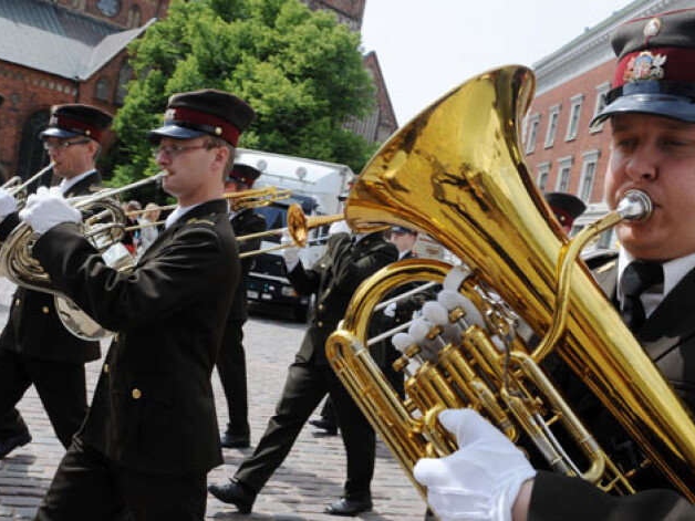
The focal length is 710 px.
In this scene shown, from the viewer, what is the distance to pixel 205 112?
9.78 feet

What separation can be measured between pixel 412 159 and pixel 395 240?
5060mm

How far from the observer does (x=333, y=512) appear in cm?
436

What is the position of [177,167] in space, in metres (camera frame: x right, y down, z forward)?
(-0.69, -0.38, 2.88)

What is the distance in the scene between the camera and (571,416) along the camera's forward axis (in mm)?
1448

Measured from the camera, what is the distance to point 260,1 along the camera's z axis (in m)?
27.9

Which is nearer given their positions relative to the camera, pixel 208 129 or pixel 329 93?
pixel 208 129

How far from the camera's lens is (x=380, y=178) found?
181cm

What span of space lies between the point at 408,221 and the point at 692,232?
26.2 inches

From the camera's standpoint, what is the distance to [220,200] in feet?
9.45

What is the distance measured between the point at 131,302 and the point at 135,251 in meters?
3.07

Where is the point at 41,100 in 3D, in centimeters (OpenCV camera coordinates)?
(-1424, -747, 3282)

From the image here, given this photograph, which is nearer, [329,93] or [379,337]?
[379,337]

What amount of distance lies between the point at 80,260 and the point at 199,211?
0.51 meters

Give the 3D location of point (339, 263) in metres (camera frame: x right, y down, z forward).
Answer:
(-0.06, 0.02, 4.93)

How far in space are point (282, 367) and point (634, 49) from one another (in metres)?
7.68

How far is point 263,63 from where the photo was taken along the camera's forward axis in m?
26.1

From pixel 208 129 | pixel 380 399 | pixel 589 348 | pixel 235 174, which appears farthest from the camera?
pixel 235 174

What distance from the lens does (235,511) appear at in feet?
13.8

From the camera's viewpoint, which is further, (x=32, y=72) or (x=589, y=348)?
(x=32, y=72)

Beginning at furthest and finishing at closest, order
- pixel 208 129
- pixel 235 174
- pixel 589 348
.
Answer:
pixel 235 174 > pixel 208 129 > pixel 589 348

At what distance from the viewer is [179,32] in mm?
29378

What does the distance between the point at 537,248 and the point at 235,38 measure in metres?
27.0
